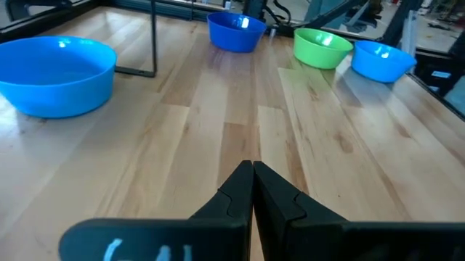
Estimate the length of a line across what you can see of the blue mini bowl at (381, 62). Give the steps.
Actual span ≈ 10.2 cm
Opposite edges: (354, 55), (407, 70)
Span in pixels = √((407 - 354)² + (70 - 55)²) = 55 px
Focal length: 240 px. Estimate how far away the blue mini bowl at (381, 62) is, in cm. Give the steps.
Depth = focal length × actual span / span in pixels = 240 × 10.2 / 55 = 44.5 cm
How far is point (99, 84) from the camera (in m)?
0.246
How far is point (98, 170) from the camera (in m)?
0.201
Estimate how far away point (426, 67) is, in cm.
62.5
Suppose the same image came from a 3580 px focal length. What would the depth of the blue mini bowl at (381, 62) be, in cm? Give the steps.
Depth = focal length × actual span / span in pixels = 3580 × 10.2 / 55 = 663.9 cm
